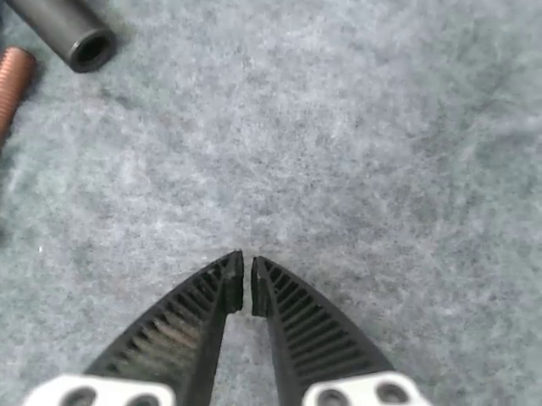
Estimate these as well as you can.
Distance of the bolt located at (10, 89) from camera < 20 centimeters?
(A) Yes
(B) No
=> A
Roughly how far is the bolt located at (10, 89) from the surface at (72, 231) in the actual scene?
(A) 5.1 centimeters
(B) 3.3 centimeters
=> A
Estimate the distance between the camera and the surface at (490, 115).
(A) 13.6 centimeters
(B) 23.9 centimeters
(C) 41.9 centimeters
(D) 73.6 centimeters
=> A
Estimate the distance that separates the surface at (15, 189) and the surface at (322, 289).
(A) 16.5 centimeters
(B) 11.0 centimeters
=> B
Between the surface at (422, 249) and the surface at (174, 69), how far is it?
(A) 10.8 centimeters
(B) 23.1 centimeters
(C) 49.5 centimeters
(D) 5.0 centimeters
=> A
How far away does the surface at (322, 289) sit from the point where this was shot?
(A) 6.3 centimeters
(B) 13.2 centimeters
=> B
